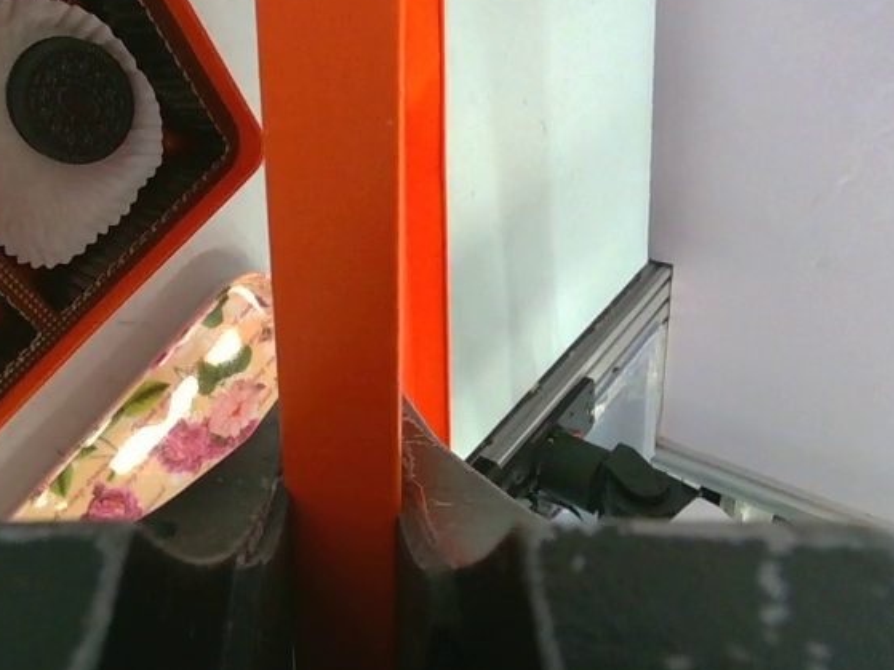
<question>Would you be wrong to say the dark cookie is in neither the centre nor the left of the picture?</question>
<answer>yes</answer>
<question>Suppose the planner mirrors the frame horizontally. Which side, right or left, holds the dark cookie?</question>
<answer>right</answer>
